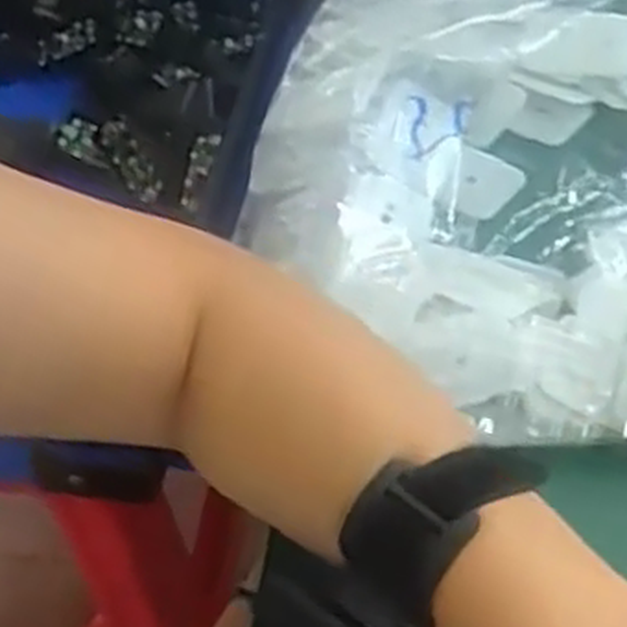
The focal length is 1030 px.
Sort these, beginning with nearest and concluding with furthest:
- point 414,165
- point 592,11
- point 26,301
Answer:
point 26,301 < point 414,165 < point 592,11

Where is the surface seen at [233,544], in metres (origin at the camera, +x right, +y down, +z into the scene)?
(-0.083, 0.238, 1.055)

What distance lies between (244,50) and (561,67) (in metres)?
0.388

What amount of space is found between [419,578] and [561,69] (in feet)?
1.126

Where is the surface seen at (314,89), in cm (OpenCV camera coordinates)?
(0.1, -11.6, 55.2)

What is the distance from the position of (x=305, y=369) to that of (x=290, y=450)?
0.027 meters

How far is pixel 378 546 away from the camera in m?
0.297

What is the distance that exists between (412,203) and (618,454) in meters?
0.158

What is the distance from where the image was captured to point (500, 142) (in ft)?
1.758

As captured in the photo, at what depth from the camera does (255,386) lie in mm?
329

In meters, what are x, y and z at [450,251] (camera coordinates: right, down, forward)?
(0.063, -0.028, 0.468)

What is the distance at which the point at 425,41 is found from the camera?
54.0 cm

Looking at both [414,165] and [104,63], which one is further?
[104,63]

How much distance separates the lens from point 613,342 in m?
0.409

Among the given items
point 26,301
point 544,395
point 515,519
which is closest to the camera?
point 515,519

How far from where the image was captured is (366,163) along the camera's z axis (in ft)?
1.618

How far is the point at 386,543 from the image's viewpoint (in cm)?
29.5

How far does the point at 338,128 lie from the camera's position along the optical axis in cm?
49.9

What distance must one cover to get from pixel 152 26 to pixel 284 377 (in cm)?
62.0

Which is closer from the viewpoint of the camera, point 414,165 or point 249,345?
point 249,345

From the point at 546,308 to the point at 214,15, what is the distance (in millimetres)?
553

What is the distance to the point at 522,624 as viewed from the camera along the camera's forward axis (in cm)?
26.2

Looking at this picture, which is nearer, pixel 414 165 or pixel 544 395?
pixel 544 395
